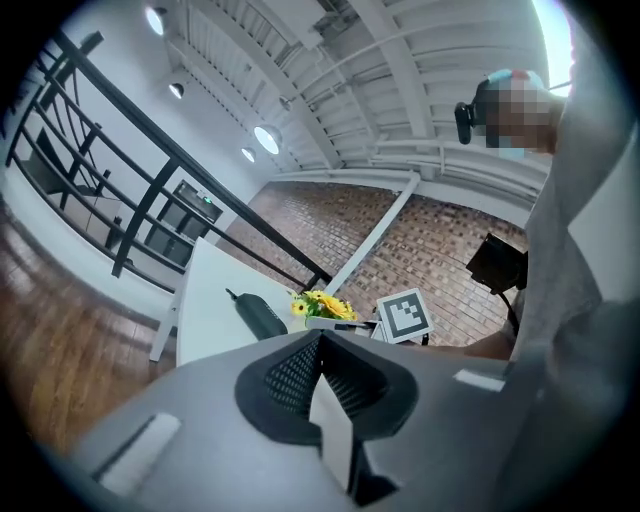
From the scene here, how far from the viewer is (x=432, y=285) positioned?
1.049 m

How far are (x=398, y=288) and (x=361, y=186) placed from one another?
1.684 meters

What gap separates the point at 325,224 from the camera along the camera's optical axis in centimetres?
216.6

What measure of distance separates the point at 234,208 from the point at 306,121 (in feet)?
8.072

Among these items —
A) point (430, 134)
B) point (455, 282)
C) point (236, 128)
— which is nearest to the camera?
point (455, 282)

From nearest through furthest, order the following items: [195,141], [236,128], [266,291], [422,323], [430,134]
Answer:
[422,323], [266,291], [430,134], [195,141], [236,128]

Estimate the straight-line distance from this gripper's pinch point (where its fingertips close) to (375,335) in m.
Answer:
0.110

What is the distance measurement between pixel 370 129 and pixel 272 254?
93.99 inches

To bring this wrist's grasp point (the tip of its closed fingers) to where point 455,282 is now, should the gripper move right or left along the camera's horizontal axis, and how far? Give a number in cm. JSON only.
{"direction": "right", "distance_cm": 107.9}

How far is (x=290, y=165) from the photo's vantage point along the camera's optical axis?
4213mm

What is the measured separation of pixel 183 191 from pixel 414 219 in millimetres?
6340

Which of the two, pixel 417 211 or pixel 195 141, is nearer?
pixel 417 211

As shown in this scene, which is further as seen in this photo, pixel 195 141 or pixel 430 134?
pixel 195 141

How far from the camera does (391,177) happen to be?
5.992 ft

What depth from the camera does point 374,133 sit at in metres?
1.631

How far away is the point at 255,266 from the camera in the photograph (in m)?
2.657

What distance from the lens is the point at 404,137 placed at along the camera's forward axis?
5.150 ft

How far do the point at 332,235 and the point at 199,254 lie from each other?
1.682m

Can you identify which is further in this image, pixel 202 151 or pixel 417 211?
pixel 202 151

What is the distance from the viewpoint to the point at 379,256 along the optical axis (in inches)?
56.99

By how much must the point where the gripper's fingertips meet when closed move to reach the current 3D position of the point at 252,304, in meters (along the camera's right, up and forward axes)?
(-0.160, -0.061, 0.211)

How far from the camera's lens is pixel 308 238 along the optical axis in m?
2.216

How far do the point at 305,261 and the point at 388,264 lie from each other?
0.780m

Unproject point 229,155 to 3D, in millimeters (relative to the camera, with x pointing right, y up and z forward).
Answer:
(-3071, 3423, 4205)

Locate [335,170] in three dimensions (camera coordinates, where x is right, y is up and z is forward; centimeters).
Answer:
(31.3, 157.4, 259.5)

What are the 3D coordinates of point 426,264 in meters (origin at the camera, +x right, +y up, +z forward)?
(0.942, -0.087, 1.156)

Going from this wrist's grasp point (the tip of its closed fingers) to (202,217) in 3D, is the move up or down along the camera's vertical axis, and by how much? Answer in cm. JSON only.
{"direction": "up", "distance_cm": 28.0}
